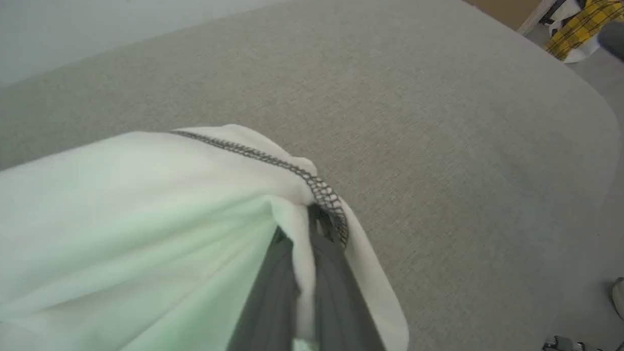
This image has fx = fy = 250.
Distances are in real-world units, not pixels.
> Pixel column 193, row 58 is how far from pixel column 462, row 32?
The distance is about 0.418 m.
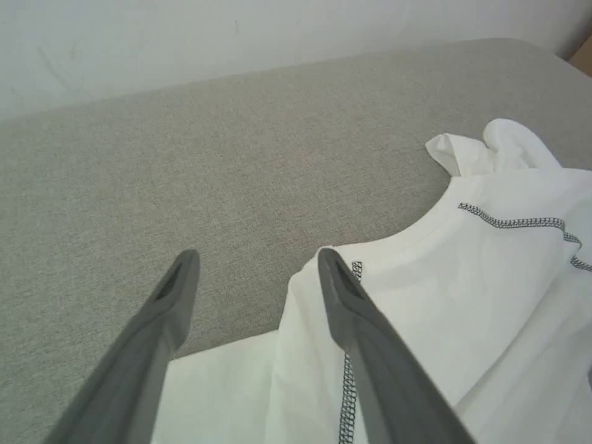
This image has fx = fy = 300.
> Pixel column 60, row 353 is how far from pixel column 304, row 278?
The distance is about 0.152 m.
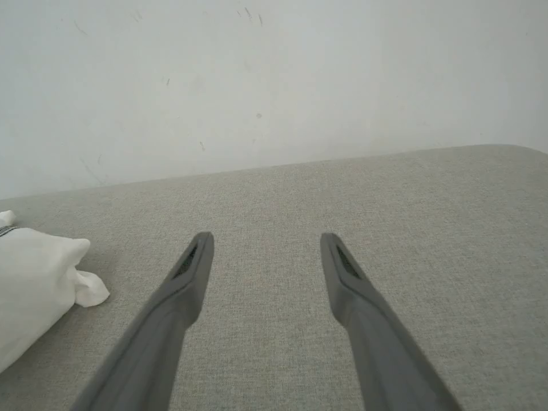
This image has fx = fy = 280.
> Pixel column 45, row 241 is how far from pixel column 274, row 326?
The distance is about 0.201 m.
